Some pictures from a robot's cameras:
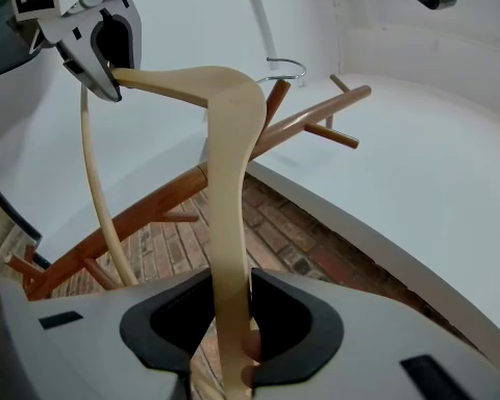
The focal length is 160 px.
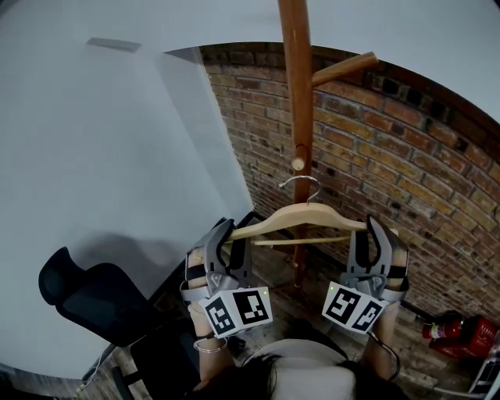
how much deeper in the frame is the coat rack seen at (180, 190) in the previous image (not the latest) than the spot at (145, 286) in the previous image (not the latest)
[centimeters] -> Roughly 10.6 centimetres
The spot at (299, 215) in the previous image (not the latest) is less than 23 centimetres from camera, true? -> No
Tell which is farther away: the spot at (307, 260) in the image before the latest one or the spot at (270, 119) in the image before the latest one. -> The spot at (307, 260) in the image before the latest one
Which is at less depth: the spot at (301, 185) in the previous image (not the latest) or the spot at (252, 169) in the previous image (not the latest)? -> The spot at (301, 185) in the previous image (not the latest)
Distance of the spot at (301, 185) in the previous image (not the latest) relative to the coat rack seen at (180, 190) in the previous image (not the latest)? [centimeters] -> Roughly 28.6 centimetres
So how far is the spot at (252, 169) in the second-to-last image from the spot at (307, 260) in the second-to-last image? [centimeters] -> Roughly 35.1 centimetres
